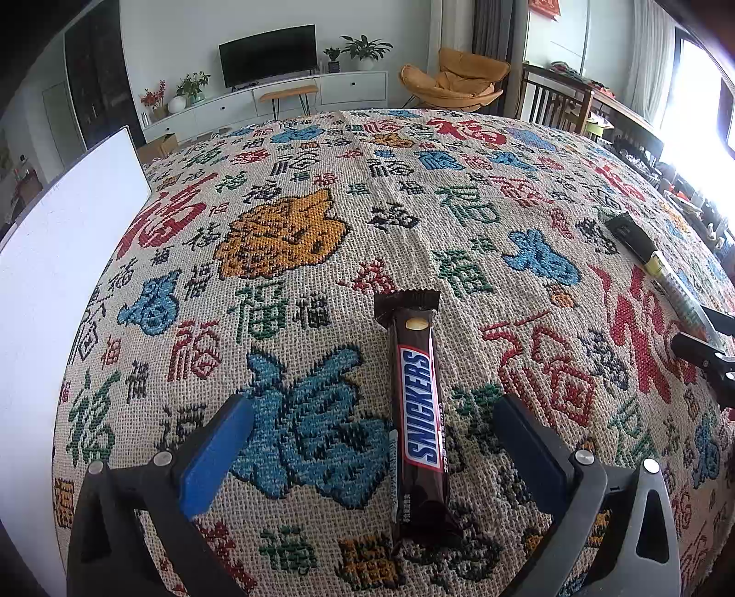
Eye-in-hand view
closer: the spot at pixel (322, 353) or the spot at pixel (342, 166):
The spot at pixel (322, 353).
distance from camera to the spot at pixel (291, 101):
182.5 cm.
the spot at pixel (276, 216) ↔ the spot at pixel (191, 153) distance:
30.3 cm.
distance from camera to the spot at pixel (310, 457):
9.8 cm.
